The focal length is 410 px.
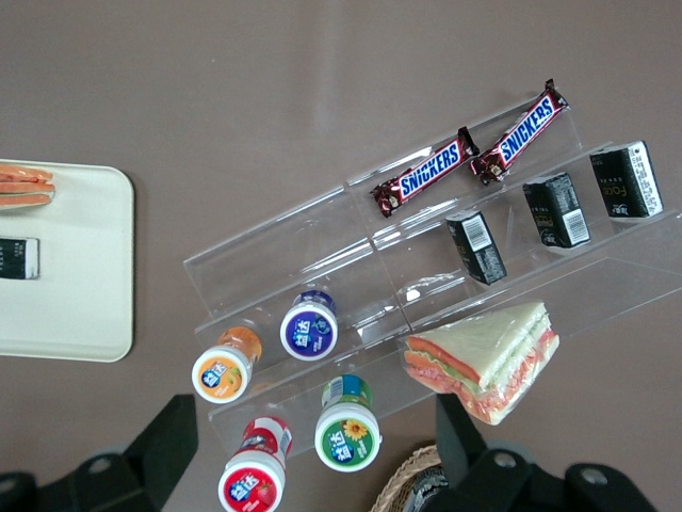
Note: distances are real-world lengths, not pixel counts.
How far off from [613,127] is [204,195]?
0.55 m

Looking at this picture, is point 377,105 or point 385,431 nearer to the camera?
point 377,105

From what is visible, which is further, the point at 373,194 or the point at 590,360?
the point at 590,360

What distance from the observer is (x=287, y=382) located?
427 millimetres

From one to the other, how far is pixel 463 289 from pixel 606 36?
0.37 metres

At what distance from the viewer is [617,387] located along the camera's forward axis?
57.8 cm

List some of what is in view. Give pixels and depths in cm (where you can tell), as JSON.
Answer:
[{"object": "red-lidded bottle", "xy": [253, 476], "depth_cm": 34.6}, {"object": "sandwich", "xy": [484, 357], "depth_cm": 32.7}, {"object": "green gum", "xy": [345, 440], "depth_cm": 34.4}, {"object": "clear rack", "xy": [426, 288]}]

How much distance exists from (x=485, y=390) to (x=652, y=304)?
16.11 inches

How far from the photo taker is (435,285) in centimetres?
55.9

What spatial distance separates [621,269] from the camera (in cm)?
52.4

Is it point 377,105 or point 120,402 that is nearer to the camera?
point 377,105

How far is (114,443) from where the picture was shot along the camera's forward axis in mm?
590

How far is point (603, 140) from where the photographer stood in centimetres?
53.5

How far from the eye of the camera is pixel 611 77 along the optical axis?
0.53m

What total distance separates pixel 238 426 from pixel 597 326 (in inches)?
19.31

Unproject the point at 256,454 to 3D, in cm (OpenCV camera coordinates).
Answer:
(-7.8, 17.3, 35.5)

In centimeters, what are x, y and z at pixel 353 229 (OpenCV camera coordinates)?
(1.0, -3.6, 55.2)

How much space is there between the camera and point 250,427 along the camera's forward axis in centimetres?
41.3
